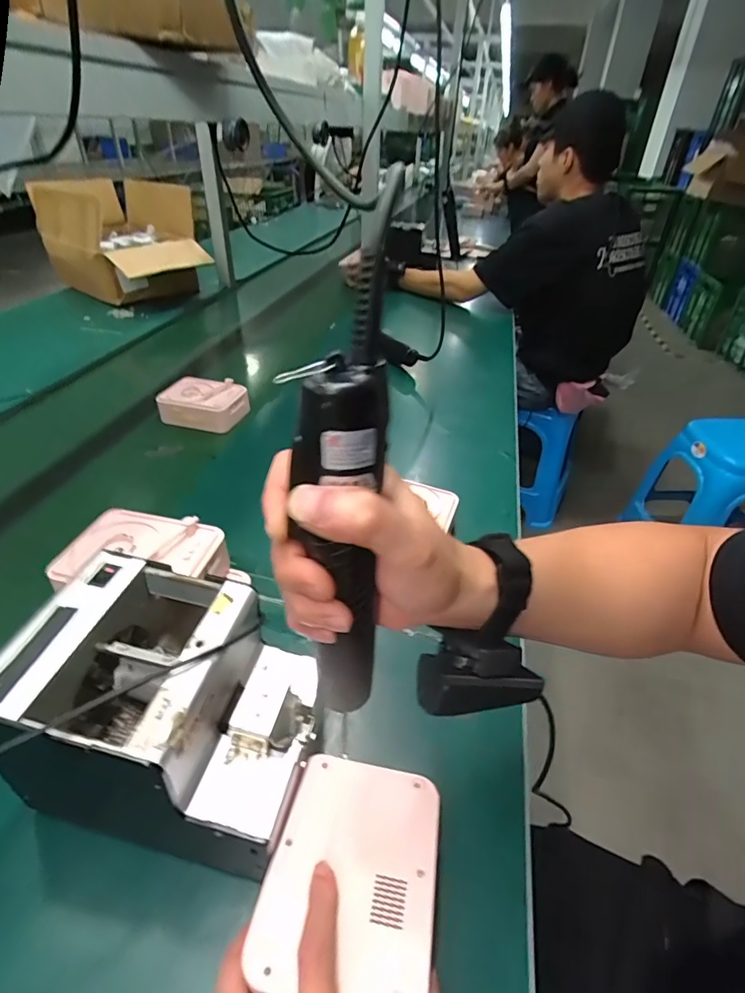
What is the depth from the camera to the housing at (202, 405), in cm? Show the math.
Edge pixels: (156, 402), (250, 407)
Physical span parallel to the image plane ≈ 15.9 cm
Span in pixels = √((250 - 156)² + (407 - 402)²) = 94 px
Focal length ≈ 480 px
Depth = focal length · physical span / span in pixels = 480 · 15.9 / 94 = 81.2 cm
